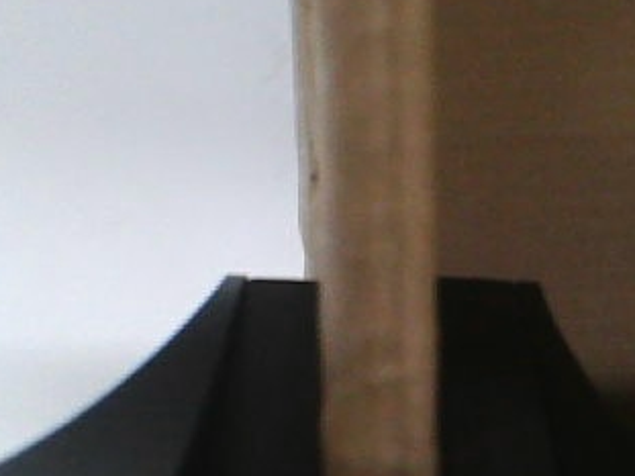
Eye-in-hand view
Input: What is the depth separation between the spot at pixel <395, 450> and the spot at pixel <166, 129>, the farther of the two?
Output: roughly 30.5cm
Input: What is the depth separation between the spot at pixel <286, 393> and the spot at pixel <544, 9>, the farther of the two?
Output: roughly 20.8cm
Input: What is the depth separation between the spot at pixel <431, 381> and the spot at pixel <538, 25>, the farther of the two?
Output: roughly 22.2cm
Input: The spot at pixel <292, 358> is how far from the camera?
Output: roughly 9.7cm
Input: dist the spot at pixel <166, 129> to the spot at pixel <286, 393>?
Output: roughly 30.3cm
Input: how far away is the spot at pixel <544, 9> from the spot at pixel <538, 25>
Output: roughly 0.5cm
Input: Checking: how far is the spot at pixel <395, 450> from the spot at pixel <292, 358>?
Output: roughly 2.0cm
